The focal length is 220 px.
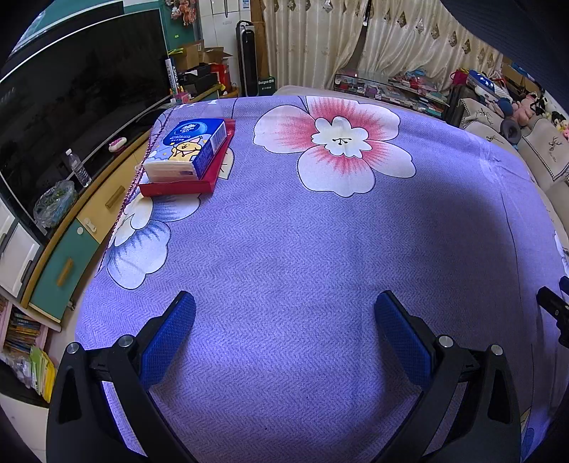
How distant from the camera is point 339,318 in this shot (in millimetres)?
90

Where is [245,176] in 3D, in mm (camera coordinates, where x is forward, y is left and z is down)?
(144, 25, -40)

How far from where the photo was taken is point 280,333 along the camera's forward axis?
86mm

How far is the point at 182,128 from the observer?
4.93 inches

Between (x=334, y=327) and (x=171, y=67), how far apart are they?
1662mm

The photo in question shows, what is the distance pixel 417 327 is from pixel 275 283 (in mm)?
65

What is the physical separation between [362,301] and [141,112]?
169.4 centimetres

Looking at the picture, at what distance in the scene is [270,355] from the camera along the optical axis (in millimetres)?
81

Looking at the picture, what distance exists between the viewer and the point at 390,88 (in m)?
1.646

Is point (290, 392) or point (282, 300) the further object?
point (282, 300)

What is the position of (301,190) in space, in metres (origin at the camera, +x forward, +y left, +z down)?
(0.135, -0.011, -0.027)

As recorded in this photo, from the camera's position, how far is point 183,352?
0.264ft

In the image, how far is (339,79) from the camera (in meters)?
1.828

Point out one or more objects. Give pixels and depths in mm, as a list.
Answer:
- shallow red cardboard tray (181, 187): 127 mm
- purple floral-cloth table (285, 249): 111 mm

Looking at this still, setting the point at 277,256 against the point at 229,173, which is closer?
the point at 277,256

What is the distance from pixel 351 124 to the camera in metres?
0.175

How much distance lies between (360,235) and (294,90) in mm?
2309
